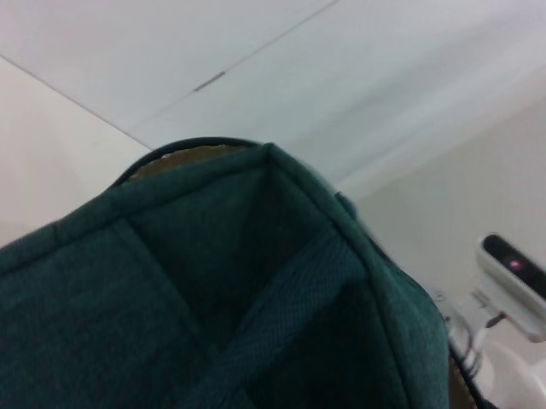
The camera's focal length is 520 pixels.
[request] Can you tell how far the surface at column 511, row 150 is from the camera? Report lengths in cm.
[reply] ~144.1 cm.
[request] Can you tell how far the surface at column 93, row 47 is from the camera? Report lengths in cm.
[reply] ~45.9 cm.
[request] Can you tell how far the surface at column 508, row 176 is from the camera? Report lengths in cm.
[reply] ~144.2 cm.
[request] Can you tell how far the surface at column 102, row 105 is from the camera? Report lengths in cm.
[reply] ~54.6 cm.
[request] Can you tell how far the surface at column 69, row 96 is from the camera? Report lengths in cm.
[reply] ~51.1 cm.
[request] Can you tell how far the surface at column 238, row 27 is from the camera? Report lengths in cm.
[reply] ~51.9 cm.
